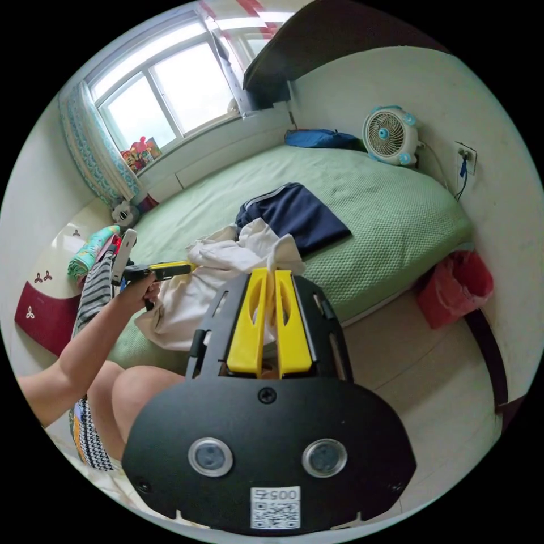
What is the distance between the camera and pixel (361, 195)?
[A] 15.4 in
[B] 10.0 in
A

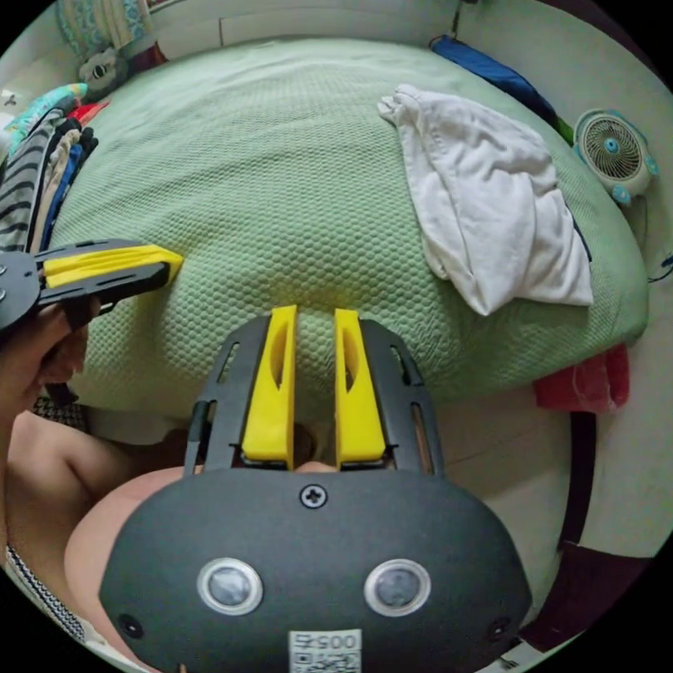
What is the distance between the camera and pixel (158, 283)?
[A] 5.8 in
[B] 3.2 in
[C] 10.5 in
A

